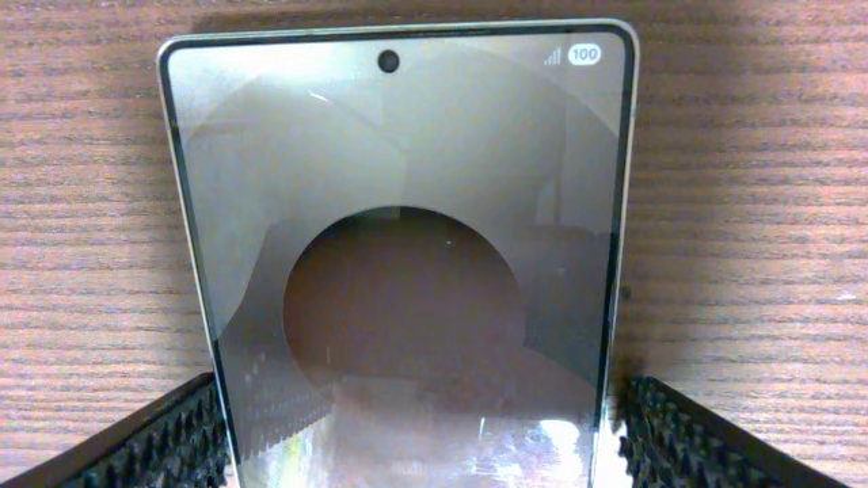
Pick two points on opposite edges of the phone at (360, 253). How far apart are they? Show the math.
Real span ≈ 7.8 cm
Opposite edges: (191, 253), (620, 253)
Span in pixels = 620 − 191 = 429 px
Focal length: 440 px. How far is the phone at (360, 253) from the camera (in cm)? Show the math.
Distance from the camera = focal length × real span ÷ span in pixels = 440 × 7.8 ÷ 429 = 8.0 cm
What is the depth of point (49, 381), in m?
0.10
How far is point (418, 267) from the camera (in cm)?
8.1
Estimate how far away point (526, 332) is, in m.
0.08
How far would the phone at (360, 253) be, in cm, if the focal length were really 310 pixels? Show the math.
Distance from the camera = focal length × real span ÷ span in pixels = 310 × 7.8 ÷ 429 = 5.6 cm
